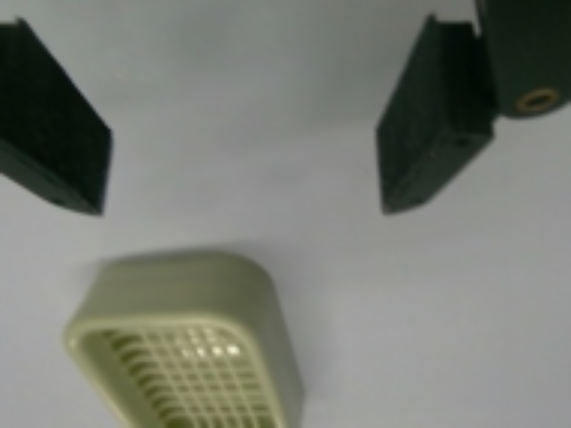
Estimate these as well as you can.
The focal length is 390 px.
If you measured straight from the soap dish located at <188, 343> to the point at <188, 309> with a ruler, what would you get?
3.9cm.
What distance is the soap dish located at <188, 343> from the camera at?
17.6cm.
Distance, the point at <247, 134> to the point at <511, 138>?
8.8cm.
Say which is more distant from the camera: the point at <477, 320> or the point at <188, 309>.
The point at <477, 320>.
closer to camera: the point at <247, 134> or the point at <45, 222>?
The point at <247, 134>.
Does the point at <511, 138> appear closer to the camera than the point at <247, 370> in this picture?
Yep.
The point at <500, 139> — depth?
12.8cm.
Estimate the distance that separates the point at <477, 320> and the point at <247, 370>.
10.8cm.
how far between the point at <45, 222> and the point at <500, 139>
18.1cm.
